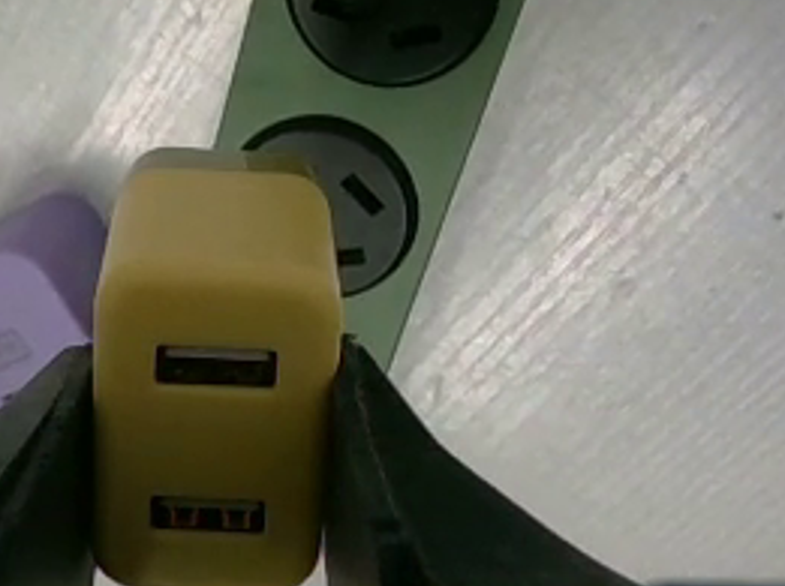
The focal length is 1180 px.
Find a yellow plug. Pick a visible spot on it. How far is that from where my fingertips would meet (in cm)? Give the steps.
Where the fingertips would meet: at (212, 381), depth ≈ 14.9 cm
Yellow plug: at (215, 338), depth ≈ 12.6 cm
Forward = object depth − fingertip depth = 12.6 − 14.9 = -2.3 cm
Right of the fingertips ≈ 0.1 cm
Down from the fingertips ≈ -0.7 cm
Total distance = √(forward² + right² + down²) = √((-2.3)² + 0.1² + (-0.7)²) = 2.4 cm
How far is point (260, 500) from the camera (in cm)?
9.5
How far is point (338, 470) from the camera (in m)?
0.114
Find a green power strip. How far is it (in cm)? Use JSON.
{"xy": [389, 142], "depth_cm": 21.6}
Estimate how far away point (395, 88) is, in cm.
21.1
